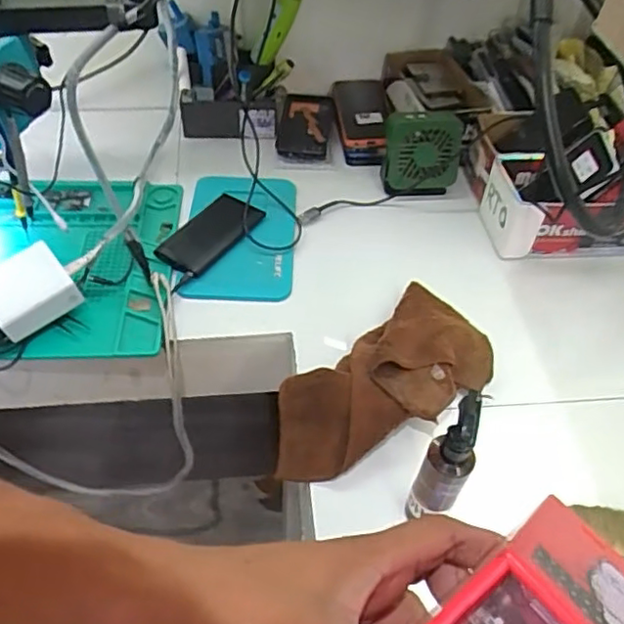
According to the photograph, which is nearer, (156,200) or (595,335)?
(595,335)

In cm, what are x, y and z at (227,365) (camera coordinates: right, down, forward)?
(-10.0, 6.3, 74.2)

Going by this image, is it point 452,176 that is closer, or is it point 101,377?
point 101,377

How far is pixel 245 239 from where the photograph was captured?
779mm

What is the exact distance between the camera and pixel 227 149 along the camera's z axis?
0.910m

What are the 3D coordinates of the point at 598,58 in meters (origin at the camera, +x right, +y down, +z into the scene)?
(0.388, -0.345, 0.850)

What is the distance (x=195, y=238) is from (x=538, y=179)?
1.417 ft

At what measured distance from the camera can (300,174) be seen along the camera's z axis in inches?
34.85

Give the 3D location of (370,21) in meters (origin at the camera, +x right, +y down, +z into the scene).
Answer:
(0.079, -0.394, 0.849)

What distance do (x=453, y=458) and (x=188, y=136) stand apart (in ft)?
2.173

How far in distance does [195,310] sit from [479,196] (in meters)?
0.405

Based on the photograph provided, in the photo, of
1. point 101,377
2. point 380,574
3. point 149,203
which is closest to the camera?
point 380,574

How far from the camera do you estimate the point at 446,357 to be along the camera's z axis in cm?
61.5

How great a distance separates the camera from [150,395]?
30.61 inches

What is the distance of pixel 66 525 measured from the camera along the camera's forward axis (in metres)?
0.258

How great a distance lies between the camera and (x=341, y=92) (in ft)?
3.141

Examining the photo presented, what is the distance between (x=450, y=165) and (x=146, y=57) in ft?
1.499

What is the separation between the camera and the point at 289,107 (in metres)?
0.947

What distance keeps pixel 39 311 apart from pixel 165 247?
0.549 feet

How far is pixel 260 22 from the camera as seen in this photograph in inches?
31.35

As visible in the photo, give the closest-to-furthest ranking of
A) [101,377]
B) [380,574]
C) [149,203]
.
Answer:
[380,574] < [101,377] < [149,203]

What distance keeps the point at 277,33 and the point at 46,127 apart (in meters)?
0.364

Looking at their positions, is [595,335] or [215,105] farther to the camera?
[215,105]
